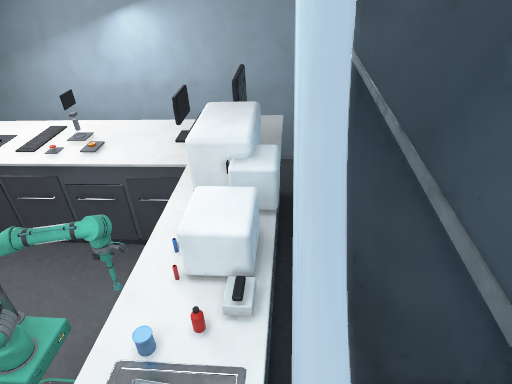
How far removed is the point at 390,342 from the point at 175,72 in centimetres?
438.2

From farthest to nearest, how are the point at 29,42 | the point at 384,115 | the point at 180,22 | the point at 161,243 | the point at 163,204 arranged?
1. the point at 29,42
2. the point at 180,22
3. the point at 163,204
4. the point at 161,243
5. the point at 384,115

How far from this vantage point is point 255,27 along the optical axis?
3.896m

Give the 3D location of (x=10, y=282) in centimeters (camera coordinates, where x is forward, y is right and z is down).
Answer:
(309.0, -213.5, 78.7)

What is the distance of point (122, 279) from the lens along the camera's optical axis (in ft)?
10.040

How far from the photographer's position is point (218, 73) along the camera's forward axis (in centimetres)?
420.9

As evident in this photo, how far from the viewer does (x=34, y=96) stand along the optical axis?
180.67 inches

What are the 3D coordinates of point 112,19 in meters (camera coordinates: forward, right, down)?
(3.986, -1.610, -1.935)

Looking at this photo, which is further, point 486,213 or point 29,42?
point 29,42

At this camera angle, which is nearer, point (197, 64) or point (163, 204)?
point (163, 204)

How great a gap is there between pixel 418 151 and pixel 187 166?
265.5 cm

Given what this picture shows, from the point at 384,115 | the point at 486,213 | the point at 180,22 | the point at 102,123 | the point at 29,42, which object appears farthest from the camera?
the point at 29,42

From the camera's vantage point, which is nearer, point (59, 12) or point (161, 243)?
point (161, 243)

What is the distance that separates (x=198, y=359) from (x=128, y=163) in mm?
1894

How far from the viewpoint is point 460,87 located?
6.99 inches

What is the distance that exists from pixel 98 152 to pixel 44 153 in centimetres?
47.4

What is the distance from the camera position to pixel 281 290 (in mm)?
2880

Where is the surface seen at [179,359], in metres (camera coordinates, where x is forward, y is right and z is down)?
(1.443, -0.311, 0.680)

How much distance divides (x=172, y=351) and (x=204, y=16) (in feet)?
11.597

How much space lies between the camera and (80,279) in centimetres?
308.2

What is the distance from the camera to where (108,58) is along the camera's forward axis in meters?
4.231

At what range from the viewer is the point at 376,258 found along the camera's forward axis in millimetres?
348

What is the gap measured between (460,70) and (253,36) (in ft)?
13.533
